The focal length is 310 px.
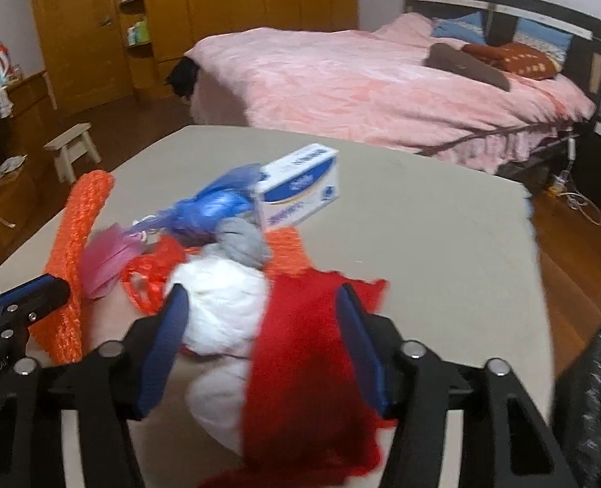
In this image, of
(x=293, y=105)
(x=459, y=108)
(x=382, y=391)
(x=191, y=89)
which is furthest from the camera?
(x=191, y=89)

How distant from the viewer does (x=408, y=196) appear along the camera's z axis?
335 mm

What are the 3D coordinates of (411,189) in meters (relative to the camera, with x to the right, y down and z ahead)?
(0.132, -0.062, 0.346)

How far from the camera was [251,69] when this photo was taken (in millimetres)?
649

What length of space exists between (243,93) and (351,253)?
21.60 inches

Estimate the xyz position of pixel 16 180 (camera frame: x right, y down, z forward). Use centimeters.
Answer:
(-131.7, -26.7, 96.6)

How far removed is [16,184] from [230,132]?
4.237ft

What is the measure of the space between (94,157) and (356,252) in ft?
6.190

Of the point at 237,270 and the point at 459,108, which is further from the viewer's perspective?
the point at 459,108

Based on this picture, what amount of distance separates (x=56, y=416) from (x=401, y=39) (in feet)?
7.921

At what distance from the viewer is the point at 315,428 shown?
0.130 meters

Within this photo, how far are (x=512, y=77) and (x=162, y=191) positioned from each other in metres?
1.403

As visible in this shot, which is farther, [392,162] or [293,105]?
[293,105]

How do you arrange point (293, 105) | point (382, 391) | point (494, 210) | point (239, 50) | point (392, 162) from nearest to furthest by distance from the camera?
point (382, 391) < point (494, 210) < point (392, 162) < point (293, 105) < point (239, 50)

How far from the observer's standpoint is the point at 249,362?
6.32 inches

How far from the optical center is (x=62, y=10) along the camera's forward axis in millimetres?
1806

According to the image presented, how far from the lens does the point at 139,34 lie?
84.63 inches

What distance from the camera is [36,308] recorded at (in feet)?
0.404

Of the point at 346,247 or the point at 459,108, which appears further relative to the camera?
the point at 459,108

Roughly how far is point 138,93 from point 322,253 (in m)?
3.274

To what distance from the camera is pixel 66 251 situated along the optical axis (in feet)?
0.526

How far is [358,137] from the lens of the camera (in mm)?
580

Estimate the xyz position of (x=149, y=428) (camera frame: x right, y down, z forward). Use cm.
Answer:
(-9.0, 12.1, 15.4)
